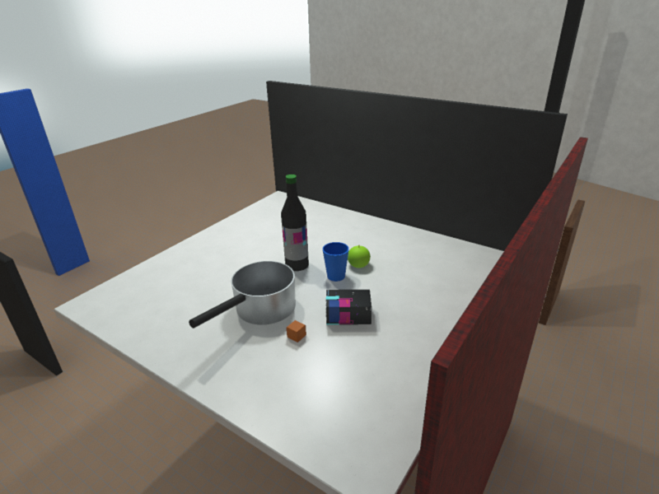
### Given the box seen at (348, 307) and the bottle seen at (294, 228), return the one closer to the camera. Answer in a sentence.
I'd say the box.

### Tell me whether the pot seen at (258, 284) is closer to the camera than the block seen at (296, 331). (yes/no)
no

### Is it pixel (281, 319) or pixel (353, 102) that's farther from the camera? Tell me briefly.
Farther: pixel (353, 102)

